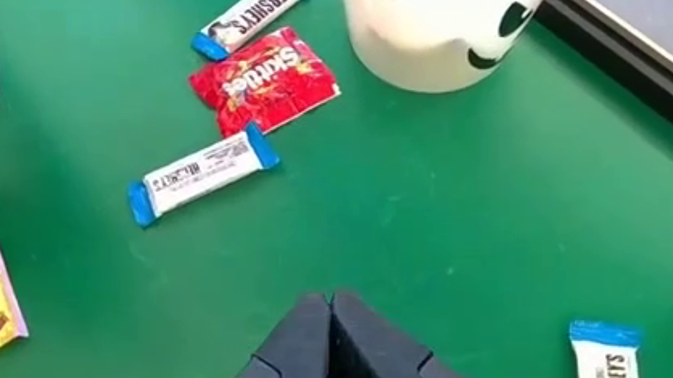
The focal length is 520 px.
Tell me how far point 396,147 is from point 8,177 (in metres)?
0.26

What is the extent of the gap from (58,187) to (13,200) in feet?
0.10

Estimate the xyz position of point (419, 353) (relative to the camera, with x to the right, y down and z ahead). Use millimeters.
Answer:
(12, 24, 75)

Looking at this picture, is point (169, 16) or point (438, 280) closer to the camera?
point (438, 280)

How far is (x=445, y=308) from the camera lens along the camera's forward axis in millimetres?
293

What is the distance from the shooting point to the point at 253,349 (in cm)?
28.1

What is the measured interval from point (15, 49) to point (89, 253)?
0.611 ft

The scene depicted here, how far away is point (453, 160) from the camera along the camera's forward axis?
1.097 feet

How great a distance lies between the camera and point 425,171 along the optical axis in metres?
0.33

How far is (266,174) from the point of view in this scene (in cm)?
32.9

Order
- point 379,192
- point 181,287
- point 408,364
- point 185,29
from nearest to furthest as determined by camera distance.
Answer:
point 408,364 → point 181,287 → point 379,192 → point 185,29

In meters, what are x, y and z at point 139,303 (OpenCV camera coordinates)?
(-0.115, 0.067, 0.292)

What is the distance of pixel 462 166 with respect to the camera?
1.091 feet

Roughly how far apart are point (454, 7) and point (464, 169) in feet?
0.33

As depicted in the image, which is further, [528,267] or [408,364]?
[528,267]

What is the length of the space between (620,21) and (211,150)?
0.28 m

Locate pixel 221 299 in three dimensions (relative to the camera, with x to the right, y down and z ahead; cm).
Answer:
(-6.7, 6.4, 29.3)

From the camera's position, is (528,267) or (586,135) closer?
(528,267)

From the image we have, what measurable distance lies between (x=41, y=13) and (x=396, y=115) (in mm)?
286

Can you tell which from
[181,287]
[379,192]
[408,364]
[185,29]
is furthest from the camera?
[185,29]

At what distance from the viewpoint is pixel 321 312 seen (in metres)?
0.09

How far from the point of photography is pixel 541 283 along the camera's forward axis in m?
0.30

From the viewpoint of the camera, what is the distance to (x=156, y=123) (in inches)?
13.64
